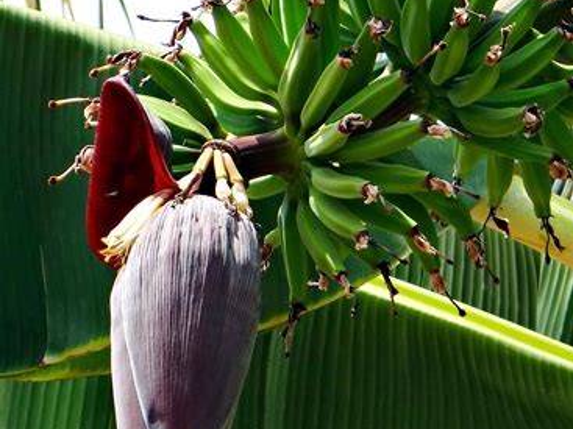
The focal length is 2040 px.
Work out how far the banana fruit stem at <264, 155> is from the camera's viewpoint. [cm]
Roughly 158.7 centimetres from the viewpoint.

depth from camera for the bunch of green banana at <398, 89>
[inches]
It's roughly 64.5 inches from the lens.

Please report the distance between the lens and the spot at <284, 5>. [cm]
It's roughly 175.1 centimetres from the lens.

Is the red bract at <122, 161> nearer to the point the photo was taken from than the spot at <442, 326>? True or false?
True

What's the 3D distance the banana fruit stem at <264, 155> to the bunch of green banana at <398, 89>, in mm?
129 millimetres

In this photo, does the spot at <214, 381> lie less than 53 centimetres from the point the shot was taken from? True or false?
False

